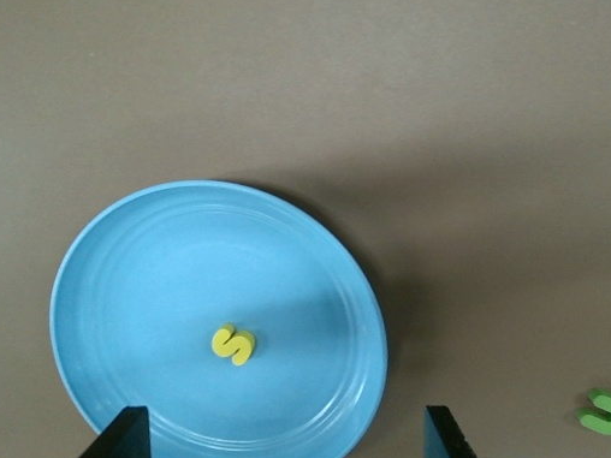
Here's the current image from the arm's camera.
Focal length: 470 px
Tell me the distance between the camera and the blue plate @ column 135, row 295. In cm, please. Format: JSON
Answer:
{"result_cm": 28.6}
What depth does the camera see point column 580, row 256 at (cm)? Format: JSON
Answer:
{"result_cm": 24.9}
For this image, determine the depth of point column 434, row 142. In cm, please. Format: JSON
Answer:
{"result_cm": 24.7}
How far is point column 372, row 274 from me, looking through this camera (cm)? Format: JSON
Answer:
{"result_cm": 26.8}
Which is farther out, point column 545, row 216 or point column 55, row 259? Format: JSON
Answer:
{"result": "point column 55, row 259"}
Camera distance of point column 35, row 216 (cm)? Format: JSON
Answer:
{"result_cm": 29.0}
Point column 143, row 247 — depth (cm)? Format: JSON
Answer:
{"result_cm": 27.6}
